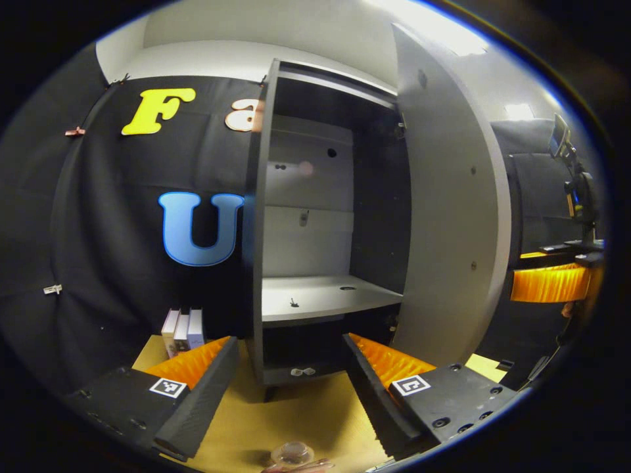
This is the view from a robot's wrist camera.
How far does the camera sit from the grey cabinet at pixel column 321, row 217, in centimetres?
68.1
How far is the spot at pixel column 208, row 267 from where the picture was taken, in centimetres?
68.7
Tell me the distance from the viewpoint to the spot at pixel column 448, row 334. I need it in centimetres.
32.8
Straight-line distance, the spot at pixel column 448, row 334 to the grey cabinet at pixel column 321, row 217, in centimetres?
53.1
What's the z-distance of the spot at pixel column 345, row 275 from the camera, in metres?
0.704
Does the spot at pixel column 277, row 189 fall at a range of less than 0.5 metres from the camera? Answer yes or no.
no
